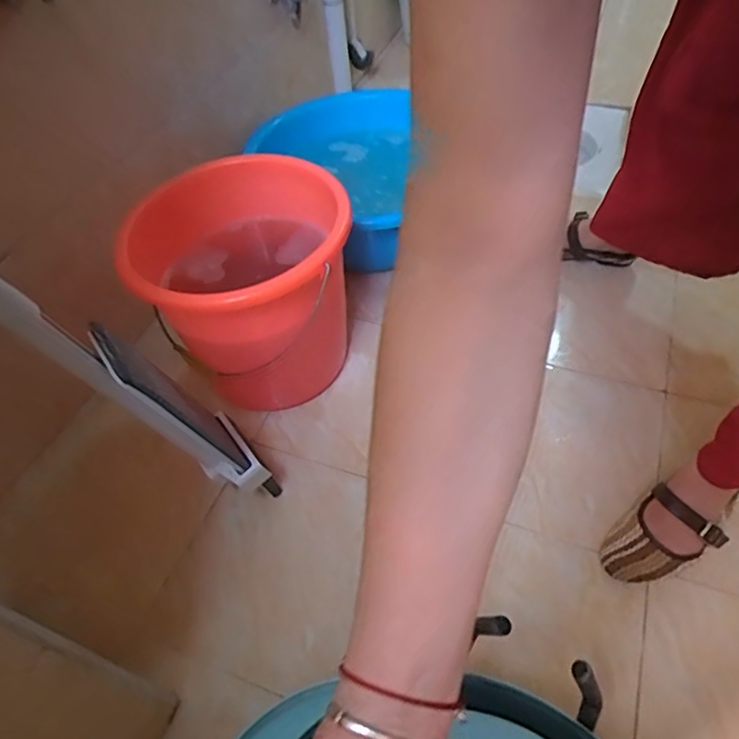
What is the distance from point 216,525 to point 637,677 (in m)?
0.578

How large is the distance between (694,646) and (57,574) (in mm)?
811

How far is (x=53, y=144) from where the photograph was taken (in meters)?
0.792

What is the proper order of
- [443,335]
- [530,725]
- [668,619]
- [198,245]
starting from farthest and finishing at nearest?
[198,245] > [668,619] > [530,725] > [443,335]

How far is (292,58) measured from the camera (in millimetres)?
1332

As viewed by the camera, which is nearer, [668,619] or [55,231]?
[668,619]

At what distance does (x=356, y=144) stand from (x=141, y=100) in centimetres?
45.7

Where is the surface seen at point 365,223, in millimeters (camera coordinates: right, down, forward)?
(-7, -281, 1087)

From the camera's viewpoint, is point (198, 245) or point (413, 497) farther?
point (198, 245)

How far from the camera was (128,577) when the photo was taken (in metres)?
0.806

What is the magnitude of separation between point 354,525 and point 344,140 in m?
0.871

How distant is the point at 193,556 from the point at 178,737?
225 mm

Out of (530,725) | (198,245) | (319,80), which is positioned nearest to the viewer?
(530,725)

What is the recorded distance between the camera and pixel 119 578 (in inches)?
31.82

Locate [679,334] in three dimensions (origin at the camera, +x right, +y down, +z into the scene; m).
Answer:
(0.567, -0.065, 1.025)

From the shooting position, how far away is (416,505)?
257 millimetres

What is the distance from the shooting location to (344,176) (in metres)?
1.232

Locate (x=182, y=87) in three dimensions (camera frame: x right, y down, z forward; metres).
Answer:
(-0.365, -0.552, 1.114)

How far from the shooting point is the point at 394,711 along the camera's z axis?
0.259 m

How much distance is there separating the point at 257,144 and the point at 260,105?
0.222 meters

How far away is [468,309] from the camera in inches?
9.86

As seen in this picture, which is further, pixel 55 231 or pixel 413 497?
pixel 55 231

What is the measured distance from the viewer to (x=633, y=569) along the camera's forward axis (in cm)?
71.9
